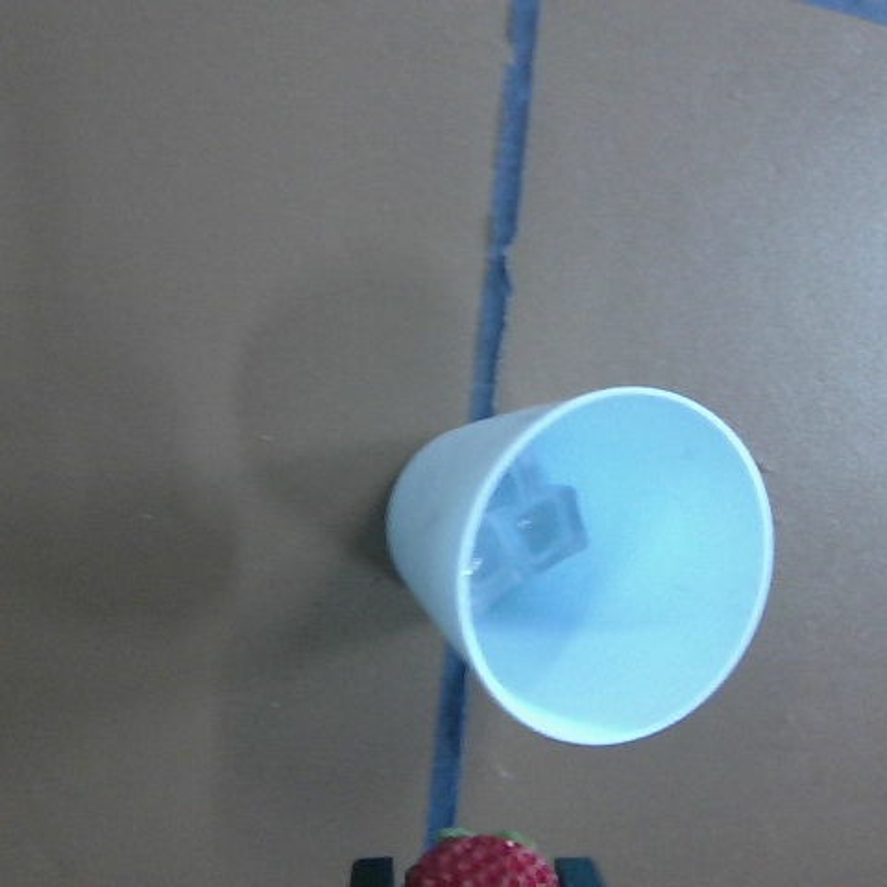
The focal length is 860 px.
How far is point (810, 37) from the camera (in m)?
0.29
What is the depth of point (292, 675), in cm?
24.6
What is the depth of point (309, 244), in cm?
24.1
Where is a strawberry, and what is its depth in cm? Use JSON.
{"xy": [464, 860], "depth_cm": 14.7}
